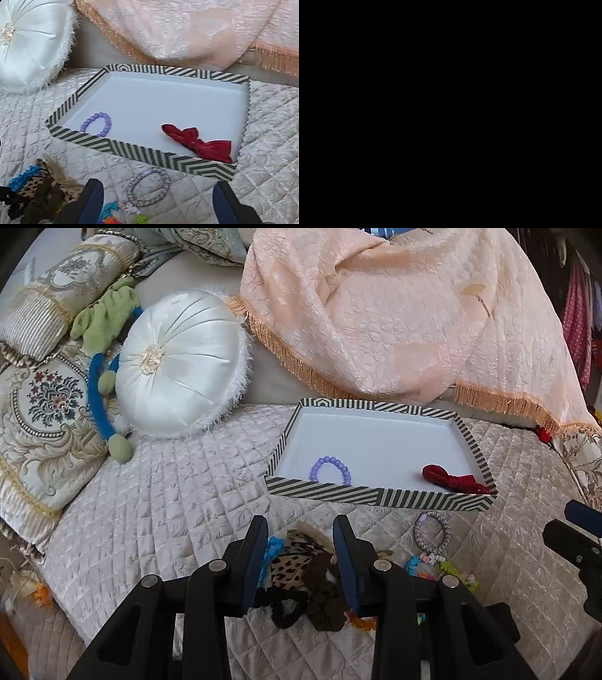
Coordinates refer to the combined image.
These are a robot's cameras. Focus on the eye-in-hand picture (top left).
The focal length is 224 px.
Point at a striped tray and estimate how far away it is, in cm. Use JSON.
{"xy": [107, 148], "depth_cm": 33.5}
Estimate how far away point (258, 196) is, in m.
0.252
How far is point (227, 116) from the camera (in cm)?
37.2
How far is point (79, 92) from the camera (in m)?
0.445
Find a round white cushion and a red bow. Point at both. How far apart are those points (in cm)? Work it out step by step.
Round white cushion: pixel (30, 41), depth ≈ 49.6 cm
Red bow: pixel (198, 143), depth ≈ 30.9 cm
Gap in the image plane ≈ 46.9 cm
Depth gap = 49.6 - 30.9 = 18.7 cm
Total distance = sqrt(gap in the image plane^2 + depth gap^2) = sqrt(46.9^2 + 18.7^2) = 50.5 cm
